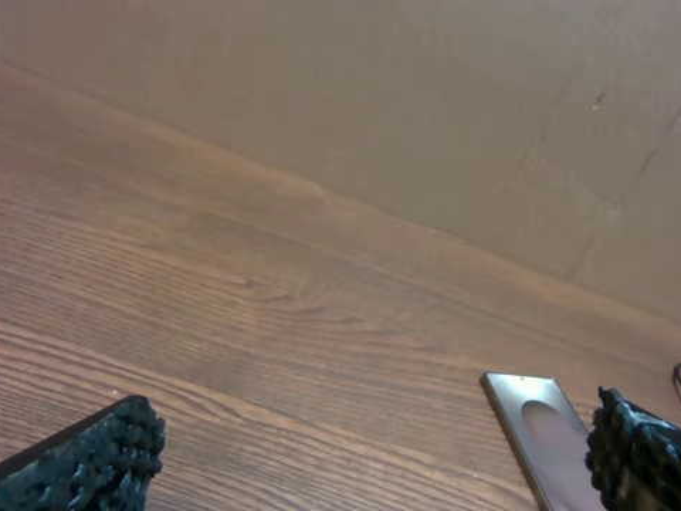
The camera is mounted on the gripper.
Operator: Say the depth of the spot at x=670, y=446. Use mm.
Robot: Its depth is about 67 mm.
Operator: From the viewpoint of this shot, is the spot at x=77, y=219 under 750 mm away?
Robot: yes
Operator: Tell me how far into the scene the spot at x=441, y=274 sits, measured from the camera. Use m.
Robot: 0.527 m from the camera.
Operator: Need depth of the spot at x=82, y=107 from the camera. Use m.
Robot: The depth is 0.583 m.
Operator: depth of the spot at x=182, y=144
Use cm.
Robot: Roughly 58.9 cm from the viewpoint.
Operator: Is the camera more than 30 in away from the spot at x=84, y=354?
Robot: no
